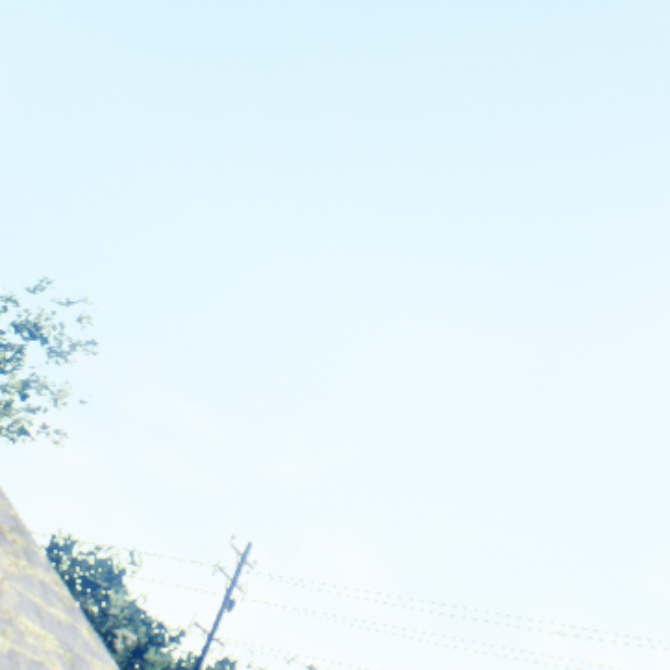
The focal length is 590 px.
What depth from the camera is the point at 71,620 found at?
532 centimetres

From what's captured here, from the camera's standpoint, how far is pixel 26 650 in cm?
436

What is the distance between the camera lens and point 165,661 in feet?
129

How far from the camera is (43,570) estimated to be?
5485 millimetres

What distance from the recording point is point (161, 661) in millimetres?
40242

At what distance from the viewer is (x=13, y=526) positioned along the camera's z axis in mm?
5548

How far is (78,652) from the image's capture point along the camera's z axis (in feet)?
16.6
